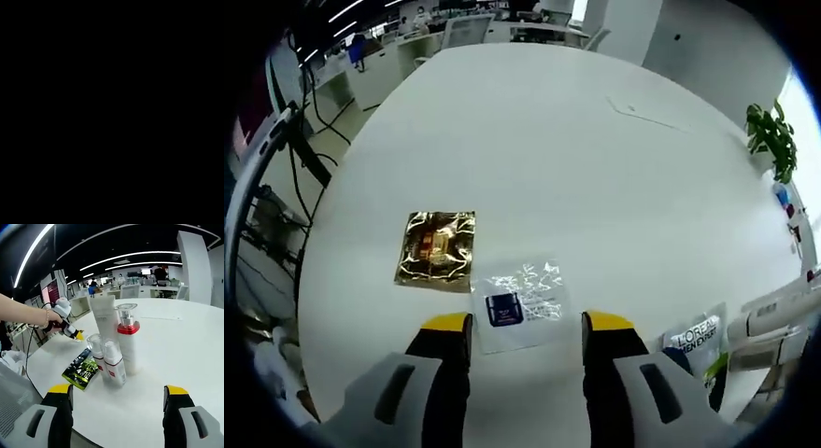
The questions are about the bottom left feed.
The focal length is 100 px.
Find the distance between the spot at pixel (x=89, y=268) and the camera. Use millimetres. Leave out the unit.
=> 4494
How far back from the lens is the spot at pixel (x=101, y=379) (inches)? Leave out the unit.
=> 9.4
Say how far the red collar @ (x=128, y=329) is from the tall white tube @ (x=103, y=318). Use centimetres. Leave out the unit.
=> 6.0
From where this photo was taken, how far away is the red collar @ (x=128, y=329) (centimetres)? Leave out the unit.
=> 17.4
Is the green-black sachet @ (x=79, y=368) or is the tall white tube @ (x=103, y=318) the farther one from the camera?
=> green-black sachet
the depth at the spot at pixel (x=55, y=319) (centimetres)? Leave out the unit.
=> 31.5
